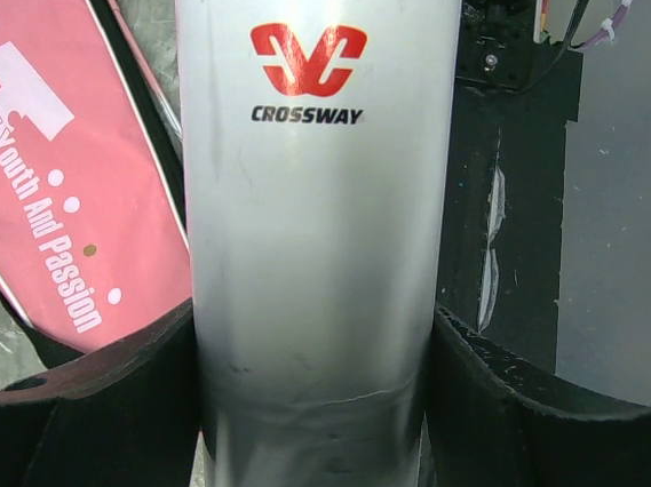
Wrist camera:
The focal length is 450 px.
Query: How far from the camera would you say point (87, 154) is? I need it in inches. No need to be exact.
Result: Approximately 12 in.
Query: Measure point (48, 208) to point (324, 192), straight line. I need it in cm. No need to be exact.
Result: Approximately 29 cm.
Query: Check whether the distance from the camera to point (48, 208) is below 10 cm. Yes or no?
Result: No.
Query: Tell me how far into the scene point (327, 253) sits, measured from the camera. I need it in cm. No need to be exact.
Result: Approximately 9 cm.
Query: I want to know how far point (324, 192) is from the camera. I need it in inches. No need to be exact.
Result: Approximately 3 in.
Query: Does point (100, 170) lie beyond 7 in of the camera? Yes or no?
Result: Yes.
